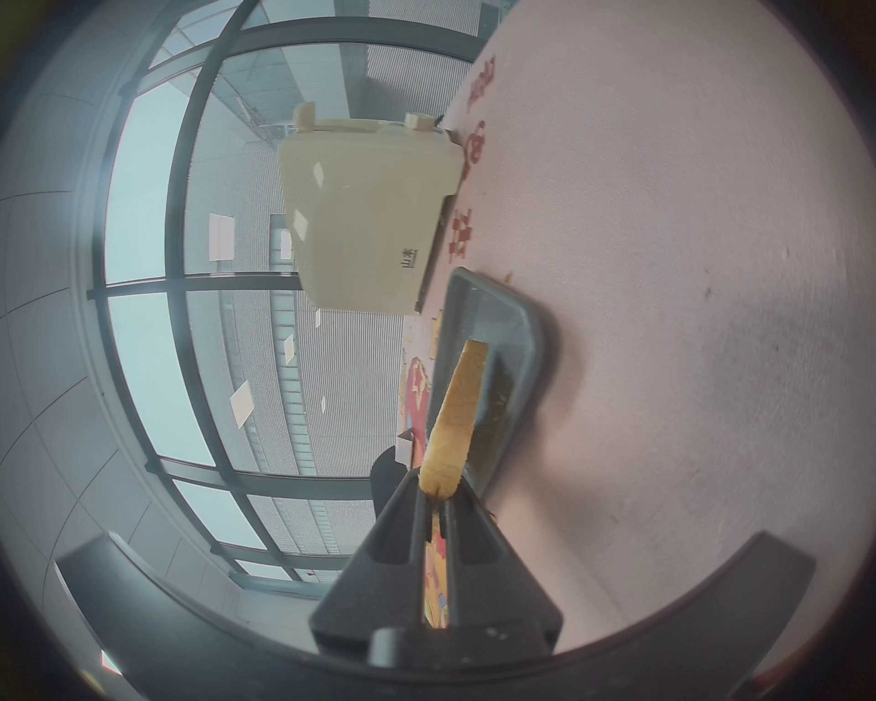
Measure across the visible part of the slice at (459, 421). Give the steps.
True span ≈ 1.3 cm
Opposite edges: (437, 415), (474, 426)
Span in pixels = √((474 - 437)² + (426 - 415)²) = 39 px
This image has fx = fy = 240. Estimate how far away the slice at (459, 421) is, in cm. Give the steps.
Depth = focal length · true span / span in pixels = 240 · 1.3 / 39 = 8.0 cm
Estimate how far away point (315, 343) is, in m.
1.216
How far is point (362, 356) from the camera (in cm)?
130.8
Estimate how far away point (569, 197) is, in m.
0.071
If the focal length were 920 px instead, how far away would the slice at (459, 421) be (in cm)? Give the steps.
Depth = focal length · true span / span in pixels = 920 · 1.3 / 39 = 30.7 cm
